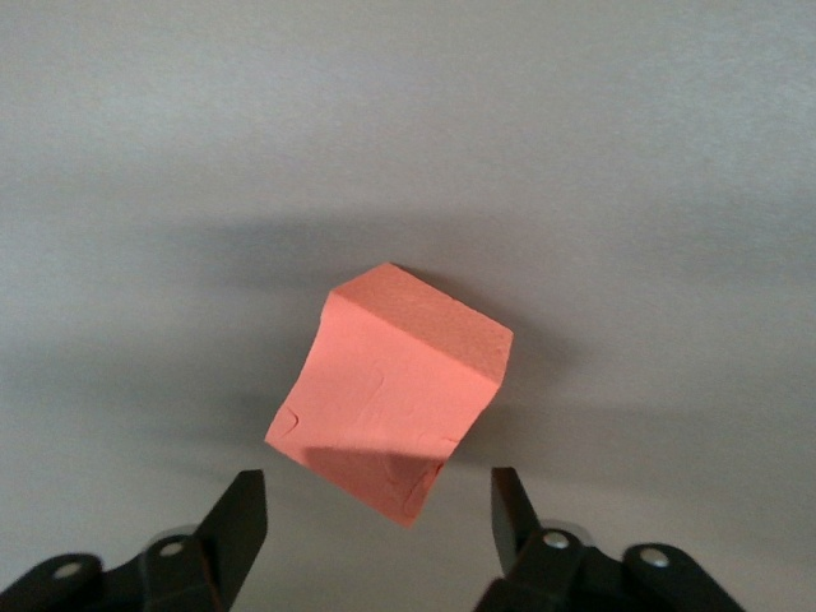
Input: Please estimate the real-world length of the orange block, taking its longest visible dimension. I need it in cm. A rough figure will do.
Output: 8
